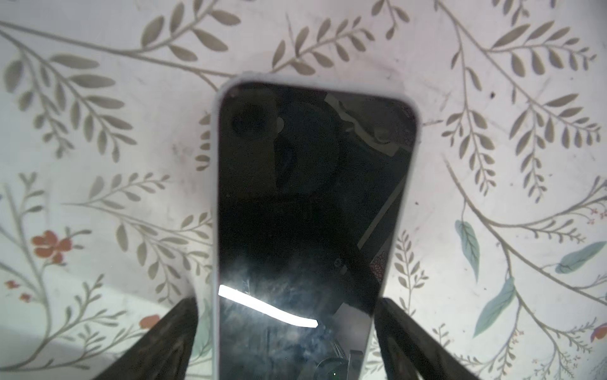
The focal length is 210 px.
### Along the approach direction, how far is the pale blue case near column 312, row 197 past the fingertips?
1.2 centimeters

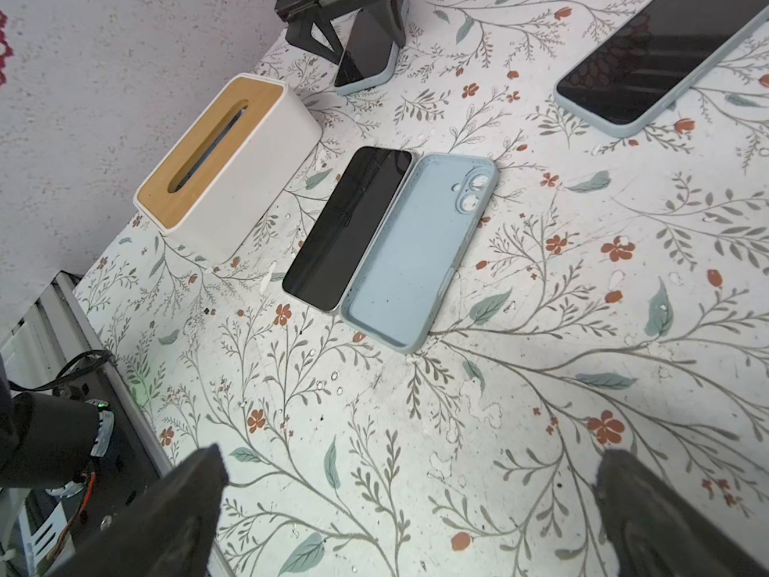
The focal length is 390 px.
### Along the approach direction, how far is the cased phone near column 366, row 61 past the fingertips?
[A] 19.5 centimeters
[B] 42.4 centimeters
[B]

